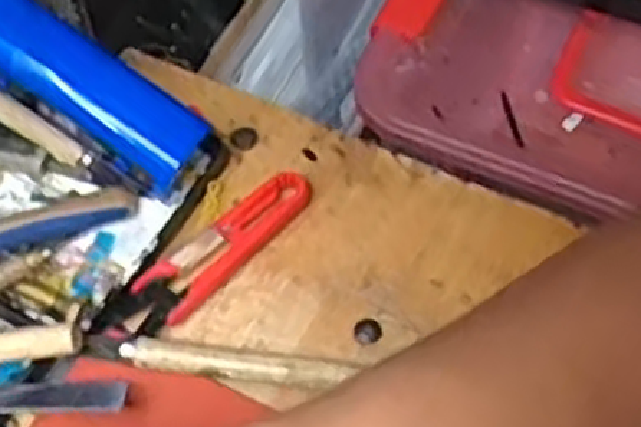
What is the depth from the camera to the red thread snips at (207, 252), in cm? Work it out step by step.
Edge pixels: (106, 341), (303, 175)
Real span across the line of sight ≈ 10.4 cm
Span in the image = √((303 - 106)² + (341 - 175)²) = 258 px
Focal length ≈ 1080 px
Distance from the camera = focal length · real span / span in the image = 1080 · 10.4 / 258 = 43.5 cm
